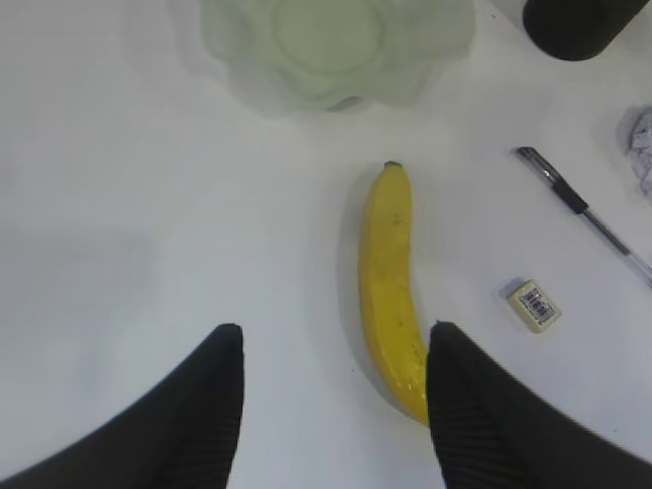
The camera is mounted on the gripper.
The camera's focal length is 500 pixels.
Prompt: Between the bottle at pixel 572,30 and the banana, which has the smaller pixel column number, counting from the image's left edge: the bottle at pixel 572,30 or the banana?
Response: The banana.

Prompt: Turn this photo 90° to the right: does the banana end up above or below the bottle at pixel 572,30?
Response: Above.

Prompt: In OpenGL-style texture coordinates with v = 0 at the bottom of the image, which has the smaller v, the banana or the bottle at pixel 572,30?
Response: The banana.

